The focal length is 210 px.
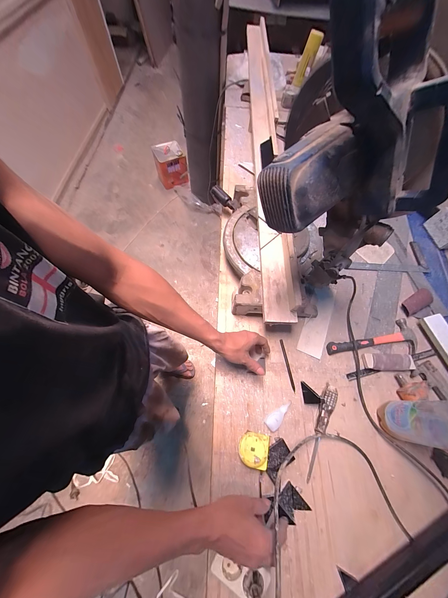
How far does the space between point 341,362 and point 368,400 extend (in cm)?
10.9

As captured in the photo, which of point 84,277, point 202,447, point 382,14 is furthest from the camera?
point 202,447

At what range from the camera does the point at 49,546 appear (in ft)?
0.846

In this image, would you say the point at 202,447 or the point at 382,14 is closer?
the point at 382,14

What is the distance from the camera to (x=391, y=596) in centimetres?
39.6

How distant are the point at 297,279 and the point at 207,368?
96.5 centimetres

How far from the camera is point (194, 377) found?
50.70 inches

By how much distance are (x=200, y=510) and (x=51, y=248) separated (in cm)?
44.0

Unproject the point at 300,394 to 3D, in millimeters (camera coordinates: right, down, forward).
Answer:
(199, 247, 554)

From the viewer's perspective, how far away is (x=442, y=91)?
8.94 inches

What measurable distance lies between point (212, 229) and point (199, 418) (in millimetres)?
1342

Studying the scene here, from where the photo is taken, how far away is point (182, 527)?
31.6cm

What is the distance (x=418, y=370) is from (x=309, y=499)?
17.14 inches

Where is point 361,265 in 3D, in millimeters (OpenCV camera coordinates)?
(468, -112, 722)

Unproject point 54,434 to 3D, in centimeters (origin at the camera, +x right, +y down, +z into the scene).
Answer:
(-20.0, 15.9, 25.1)

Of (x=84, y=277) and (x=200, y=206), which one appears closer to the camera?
(x=84, y=277)

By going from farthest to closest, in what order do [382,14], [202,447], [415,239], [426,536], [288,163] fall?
[202,447], [415,239], [426,536], [288,163], [382,14]

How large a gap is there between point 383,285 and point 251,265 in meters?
0.450

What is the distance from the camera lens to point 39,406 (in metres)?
0.233

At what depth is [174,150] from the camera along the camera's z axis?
1.693m

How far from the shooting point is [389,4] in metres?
0.168

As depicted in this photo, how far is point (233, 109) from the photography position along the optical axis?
1058mm

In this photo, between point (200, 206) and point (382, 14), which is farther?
point (200, 206)
